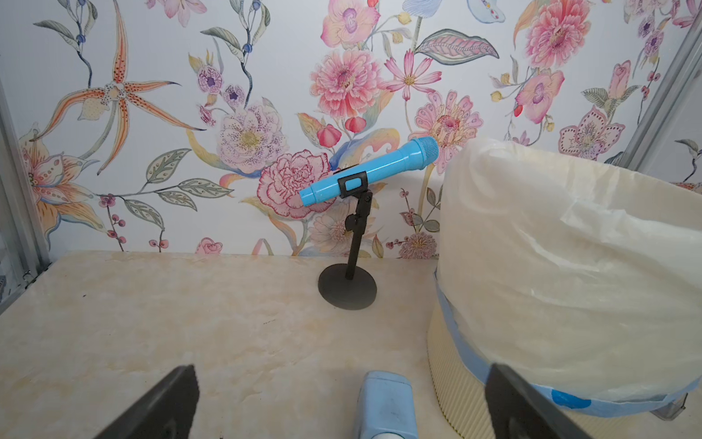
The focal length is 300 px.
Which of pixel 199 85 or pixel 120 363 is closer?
pixel 120 363

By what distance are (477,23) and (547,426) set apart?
23.59 inches

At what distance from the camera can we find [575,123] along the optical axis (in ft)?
2.154

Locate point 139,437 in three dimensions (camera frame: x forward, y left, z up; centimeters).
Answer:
(6.8, 4.8, -4.6)

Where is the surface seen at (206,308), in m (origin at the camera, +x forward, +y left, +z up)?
(0.472, 0.228, -0.131)

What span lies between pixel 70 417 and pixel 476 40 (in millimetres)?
747

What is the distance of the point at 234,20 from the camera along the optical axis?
1.438ft

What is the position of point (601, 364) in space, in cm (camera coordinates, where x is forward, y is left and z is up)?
(27.1, -22.0, -11.9)

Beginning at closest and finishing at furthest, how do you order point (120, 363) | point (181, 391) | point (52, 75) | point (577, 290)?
point (181, 391) < point (577, 290) < point (120, 363) < point (52, 75)

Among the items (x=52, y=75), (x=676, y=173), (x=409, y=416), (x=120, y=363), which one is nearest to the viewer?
(x=409, y=416)

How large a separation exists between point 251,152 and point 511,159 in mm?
411

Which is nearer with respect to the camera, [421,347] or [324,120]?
[421,347]

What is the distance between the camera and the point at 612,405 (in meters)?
0.287

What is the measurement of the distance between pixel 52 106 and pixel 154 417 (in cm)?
57.1

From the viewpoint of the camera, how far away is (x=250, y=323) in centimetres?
46.5

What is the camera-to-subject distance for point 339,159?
568mm

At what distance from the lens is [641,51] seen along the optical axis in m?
0.619

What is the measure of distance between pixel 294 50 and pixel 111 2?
0.826 feet

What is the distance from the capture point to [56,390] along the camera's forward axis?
331mm

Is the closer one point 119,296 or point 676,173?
point 119,296

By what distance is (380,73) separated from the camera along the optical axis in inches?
20.33

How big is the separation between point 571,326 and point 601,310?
26mm

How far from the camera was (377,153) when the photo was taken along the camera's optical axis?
0.580 meters
